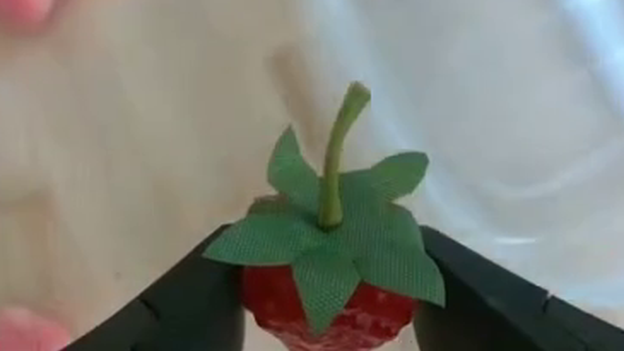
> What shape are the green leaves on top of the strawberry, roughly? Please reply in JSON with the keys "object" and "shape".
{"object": "green leaves", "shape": "pointed"}
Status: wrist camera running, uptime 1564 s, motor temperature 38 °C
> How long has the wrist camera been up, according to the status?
1564 s
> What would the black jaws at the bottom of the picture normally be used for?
Gripping and holding objects
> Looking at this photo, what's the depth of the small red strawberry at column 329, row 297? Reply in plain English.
The small red strawberry at column 329, row 297 is at a depth of 8.3cm.
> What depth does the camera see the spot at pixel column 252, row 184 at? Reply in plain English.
From the lens, the spot at pixel column 252, row 184 is about 20.4cm away.
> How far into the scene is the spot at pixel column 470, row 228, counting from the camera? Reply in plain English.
The z-distance from the camera to the spot at pixel column 470, row 228 is 21.3cm.
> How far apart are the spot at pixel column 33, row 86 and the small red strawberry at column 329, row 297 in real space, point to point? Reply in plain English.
The distance of the spot at pixel column 33, row 86 from the small red strawberry at column 329, row 297 is about 16.3cm.
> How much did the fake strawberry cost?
Can't tell from the photo
